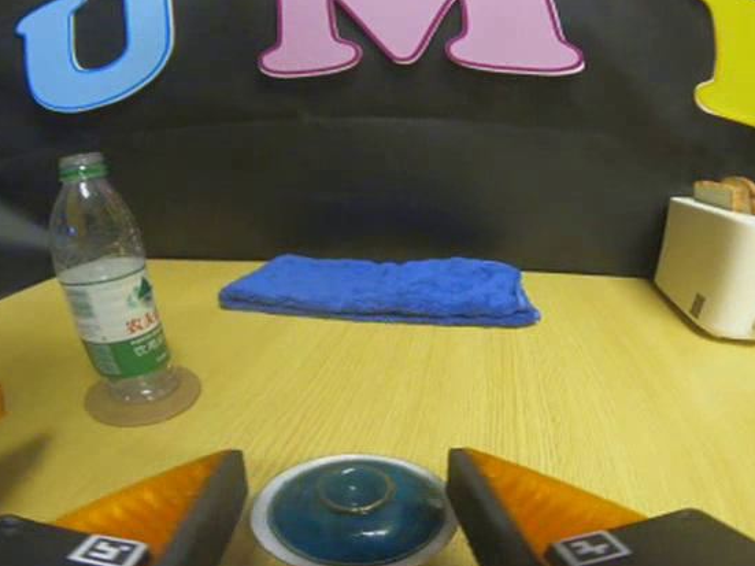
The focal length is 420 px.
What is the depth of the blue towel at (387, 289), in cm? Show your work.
Actual size ≈ 32.0 cm
Endpoints: (228, 285), (524, 293)
Apparent size = √((524 - 228)² + (293 - 285)²) = 296 px
Distance = focal length · actual size / apparent size = 420 · 32.0 / 296 = 45.4 cm
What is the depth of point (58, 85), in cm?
41.4
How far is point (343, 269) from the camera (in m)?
0.506
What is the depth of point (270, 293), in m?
0.433
